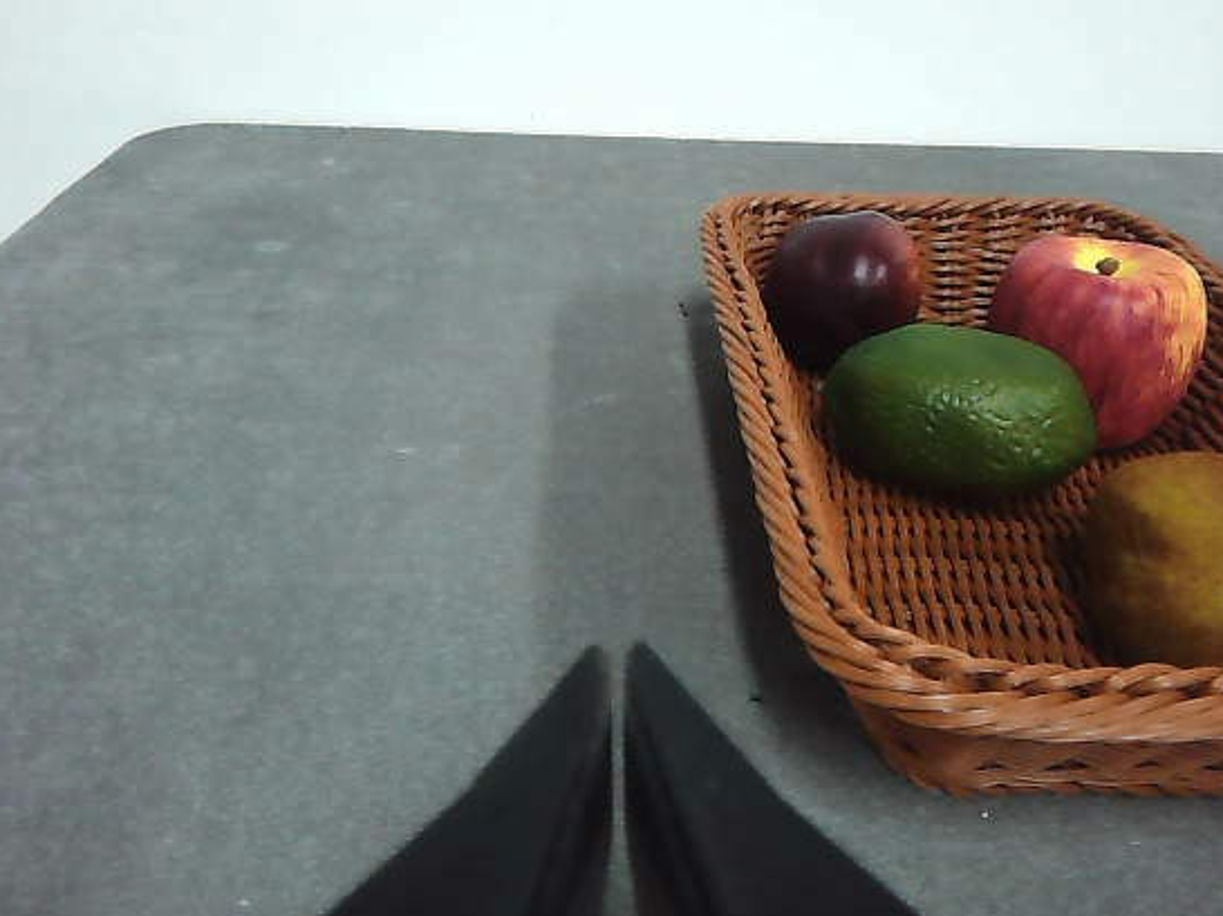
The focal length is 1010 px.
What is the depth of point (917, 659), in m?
0.205
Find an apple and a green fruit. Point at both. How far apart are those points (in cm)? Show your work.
Apple: pixel (1100, 330), depth ≈ 33.3 cm
Green fruit: pixel (962, 404), depth ≈ 31.0 cm
Gap in the image plane ≈ 5.8 cm
Depth gap = 33.3 − 31.0 = 2.3 cm
Total distance = √(gap in the image plane² + depth gap²) = √(5.8² + 2.3²) = 6.2 cm
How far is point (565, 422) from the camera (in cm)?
38.9
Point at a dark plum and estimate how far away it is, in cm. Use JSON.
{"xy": [841, 283], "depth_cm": 37.8}
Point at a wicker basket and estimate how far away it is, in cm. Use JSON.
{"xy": [939, 677], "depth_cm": 20.5}
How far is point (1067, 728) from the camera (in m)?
0.197
